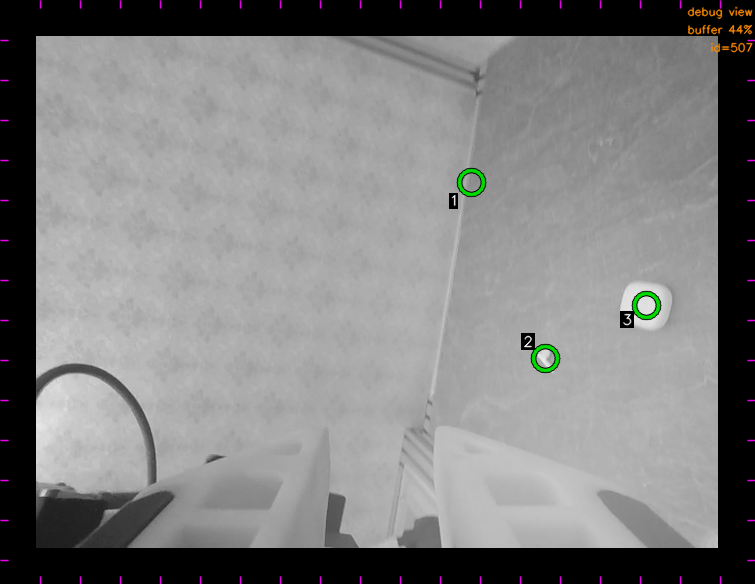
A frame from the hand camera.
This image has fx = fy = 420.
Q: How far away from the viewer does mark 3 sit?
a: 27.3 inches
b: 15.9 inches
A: b
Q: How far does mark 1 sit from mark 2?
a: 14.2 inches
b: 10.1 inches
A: a
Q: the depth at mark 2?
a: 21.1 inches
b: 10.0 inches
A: a
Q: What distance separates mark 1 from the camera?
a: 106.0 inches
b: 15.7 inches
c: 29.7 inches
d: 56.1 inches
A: c
